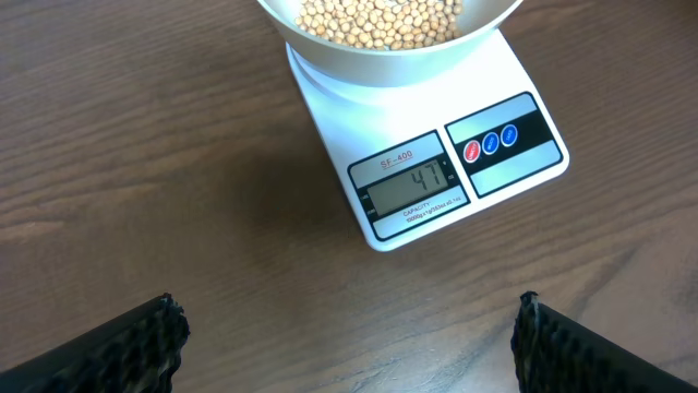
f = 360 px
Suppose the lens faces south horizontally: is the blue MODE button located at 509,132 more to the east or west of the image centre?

west

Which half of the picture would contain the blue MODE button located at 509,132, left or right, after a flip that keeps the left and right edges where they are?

right

